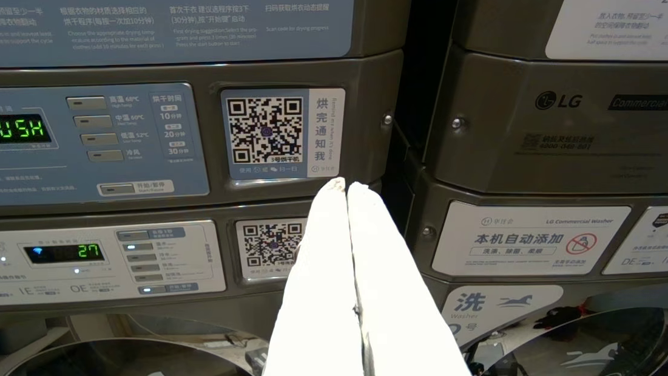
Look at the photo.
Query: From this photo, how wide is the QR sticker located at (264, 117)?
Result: 2.5 inches.
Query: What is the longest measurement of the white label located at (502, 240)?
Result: 7.6 inches.
